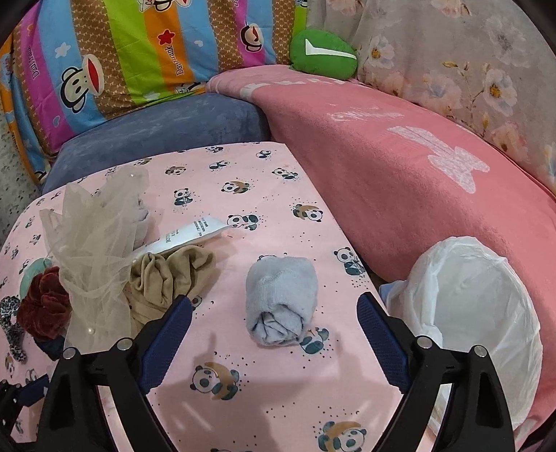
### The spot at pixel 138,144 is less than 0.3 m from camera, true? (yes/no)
no

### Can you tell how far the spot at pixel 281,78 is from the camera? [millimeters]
721 mm

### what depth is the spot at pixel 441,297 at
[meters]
0.26 m

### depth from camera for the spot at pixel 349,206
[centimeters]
45 cm

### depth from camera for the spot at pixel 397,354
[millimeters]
66 mm

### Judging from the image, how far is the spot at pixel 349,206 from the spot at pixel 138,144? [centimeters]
54 cm

